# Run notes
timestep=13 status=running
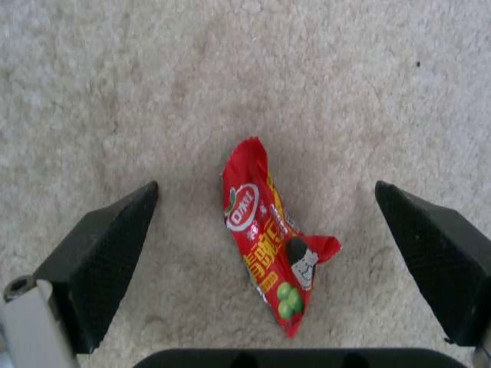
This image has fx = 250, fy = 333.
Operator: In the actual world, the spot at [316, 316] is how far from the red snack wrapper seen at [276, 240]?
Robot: approx 50 millimetres
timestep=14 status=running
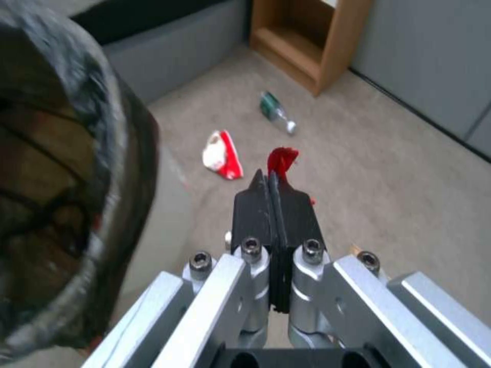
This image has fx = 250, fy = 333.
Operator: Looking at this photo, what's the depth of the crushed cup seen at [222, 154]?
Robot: The camera is 575 millimetres from the crushed cup seen at [222, 154].
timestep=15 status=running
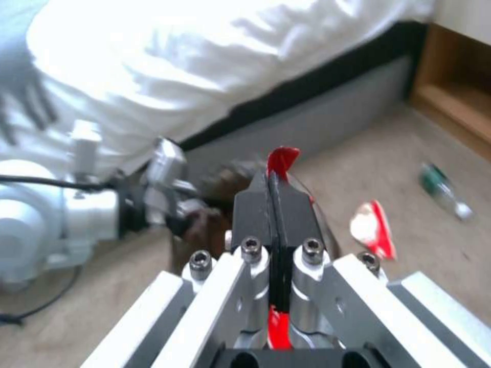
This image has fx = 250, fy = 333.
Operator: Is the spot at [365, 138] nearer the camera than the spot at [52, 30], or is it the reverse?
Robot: The spot at [52, 30] is closer to the camera.
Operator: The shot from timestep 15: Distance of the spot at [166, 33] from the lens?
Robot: I'd estimate 560 millimetres.
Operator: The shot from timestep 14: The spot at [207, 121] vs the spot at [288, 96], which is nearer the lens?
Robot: It's the spot at [207, 121].
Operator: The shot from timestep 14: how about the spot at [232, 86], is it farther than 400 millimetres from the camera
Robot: yes
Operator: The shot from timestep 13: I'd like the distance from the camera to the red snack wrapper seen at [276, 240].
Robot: Roughly 123 millimetres.
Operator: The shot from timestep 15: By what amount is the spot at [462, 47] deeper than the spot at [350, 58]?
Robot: The spot at [462, 47] sits 153 millimetres further back.
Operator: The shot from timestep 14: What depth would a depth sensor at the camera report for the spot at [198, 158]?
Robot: 564 millimetres.
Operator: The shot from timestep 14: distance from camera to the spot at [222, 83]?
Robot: Somewhere near 678 millimetres.
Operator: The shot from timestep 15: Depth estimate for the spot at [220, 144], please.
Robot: Its depth is about 841 millimetres.
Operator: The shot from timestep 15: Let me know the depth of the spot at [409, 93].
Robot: 1120 millimetres.
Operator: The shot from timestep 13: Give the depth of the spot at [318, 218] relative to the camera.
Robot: Close to 140 millimetres.
